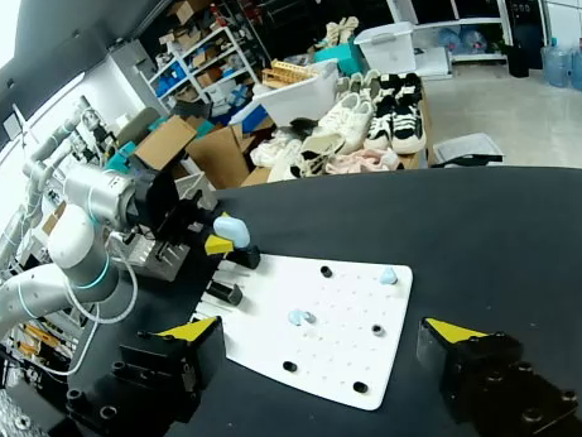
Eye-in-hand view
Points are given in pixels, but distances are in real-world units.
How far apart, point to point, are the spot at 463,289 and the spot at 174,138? Approximately 1566 millimeters.
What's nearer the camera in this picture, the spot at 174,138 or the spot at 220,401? Going with the spot at 220,401.
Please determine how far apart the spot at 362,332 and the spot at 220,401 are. ~201 millimeters
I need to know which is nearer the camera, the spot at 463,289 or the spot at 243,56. The spot at 463,289 is closer to the camera.
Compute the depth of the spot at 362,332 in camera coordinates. 245 millimeters, roughly.
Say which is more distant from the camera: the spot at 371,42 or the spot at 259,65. I'd go with the spot at 259,65.
